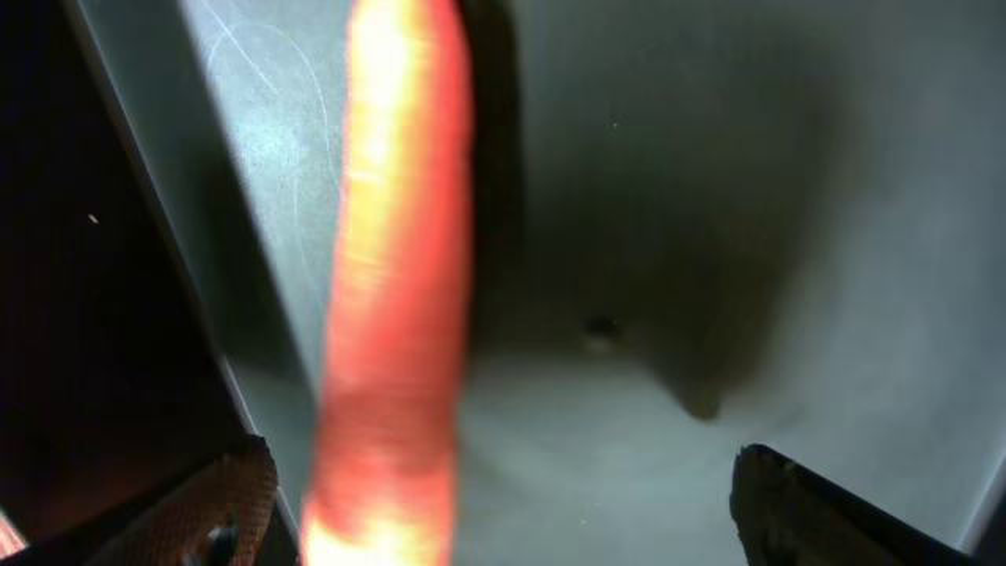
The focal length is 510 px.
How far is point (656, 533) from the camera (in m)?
0.12
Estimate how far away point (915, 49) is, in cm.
7.4
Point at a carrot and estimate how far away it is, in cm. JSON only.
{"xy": [379, 505], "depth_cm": 8.8}
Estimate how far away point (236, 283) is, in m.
0.10
